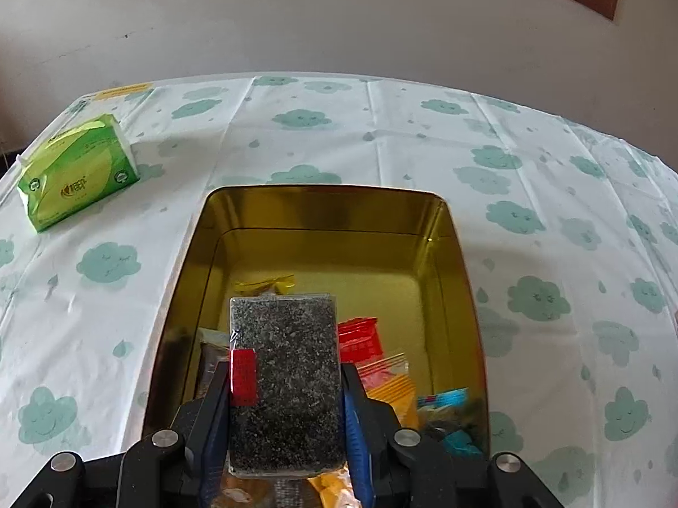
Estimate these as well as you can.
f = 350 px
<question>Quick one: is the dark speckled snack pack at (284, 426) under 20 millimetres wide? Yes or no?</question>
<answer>No</answer>
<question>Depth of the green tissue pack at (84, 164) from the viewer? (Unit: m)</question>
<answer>0.297 metres</answer>
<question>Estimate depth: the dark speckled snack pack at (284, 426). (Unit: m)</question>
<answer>0.093 metres</answer>
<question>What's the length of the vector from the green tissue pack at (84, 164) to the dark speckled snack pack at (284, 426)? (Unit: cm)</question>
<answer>33.3 centimetres</answer>
